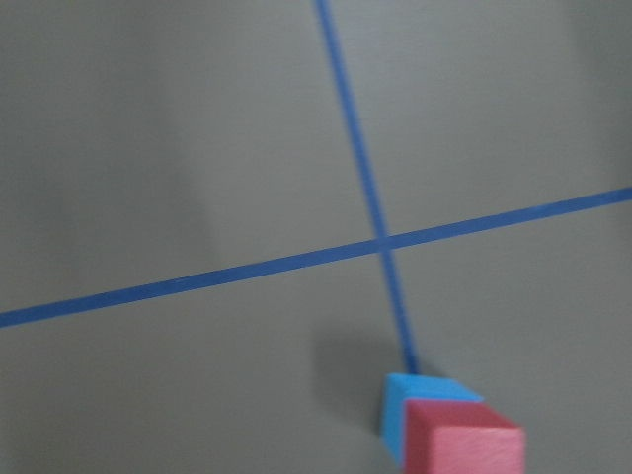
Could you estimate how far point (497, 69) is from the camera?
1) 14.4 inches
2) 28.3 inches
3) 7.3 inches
1)
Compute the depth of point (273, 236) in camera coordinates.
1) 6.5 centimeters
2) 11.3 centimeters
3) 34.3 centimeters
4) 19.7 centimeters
3)
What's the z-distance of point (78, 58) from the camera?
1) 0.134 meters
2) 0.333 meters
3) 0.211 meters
2)
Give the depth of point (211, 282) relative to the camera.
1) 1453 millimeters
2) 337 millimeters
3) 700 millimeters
2)
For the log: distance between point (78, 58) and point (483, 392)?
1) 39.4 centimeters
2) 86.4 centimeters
1)
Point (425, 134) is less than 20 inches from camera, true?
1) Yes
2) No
1)
